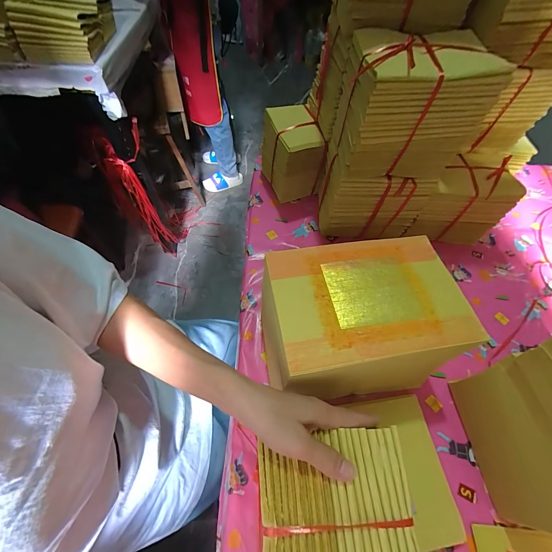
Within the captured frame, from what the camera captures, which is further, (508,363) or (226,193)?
(226,193)

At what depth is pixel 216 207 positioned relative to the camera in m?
1.61

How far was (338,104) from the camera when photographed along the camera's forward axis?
1.471 feet

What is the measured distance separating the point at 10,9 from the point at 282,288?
0.94 meters

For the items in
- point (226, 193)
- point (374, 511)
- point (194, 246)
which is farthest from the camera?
point (226, 193)

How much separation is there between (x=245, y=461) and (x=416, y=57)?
0.52 metres

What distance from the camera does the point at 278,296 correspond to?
0.33m

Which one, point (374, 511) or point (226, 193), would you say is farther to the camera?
point (226, 193)

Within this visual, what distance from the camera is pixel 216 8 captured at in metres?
1.12

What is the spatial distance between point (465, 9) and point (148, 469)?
2.492 ft

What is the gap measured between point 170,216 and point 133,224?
0.604 ft

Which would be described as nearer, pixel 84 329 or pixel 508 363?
pixel 84 329

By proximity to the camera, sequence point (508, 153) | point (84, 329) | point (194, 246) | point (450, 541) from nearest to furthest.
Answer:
point (84, 329)
point (450, 541)
point (508, 153)
point (194, 246)

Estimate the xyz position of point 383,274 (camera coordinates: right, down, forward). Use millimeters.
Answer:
(137, -2, 356)

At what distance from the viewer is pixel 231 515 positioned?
0.34 meters

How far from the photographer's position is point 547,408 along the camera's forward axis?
0.958 ft

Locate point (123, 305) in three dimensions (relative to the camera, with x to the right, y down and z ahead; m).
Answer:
(-0.177, 0.035, 0.323)

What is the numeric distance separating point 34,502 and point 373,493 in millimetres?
261

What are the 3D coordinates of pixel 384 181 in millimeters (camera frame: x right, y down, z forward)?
(172, -149, 439)

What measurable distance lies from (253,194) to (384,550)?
1.917ft

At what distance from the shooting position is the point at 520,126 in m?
0.47

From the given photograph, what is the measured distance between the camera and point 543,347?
0.938ft

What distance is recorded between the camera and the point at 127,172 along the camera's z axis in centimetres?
100.2
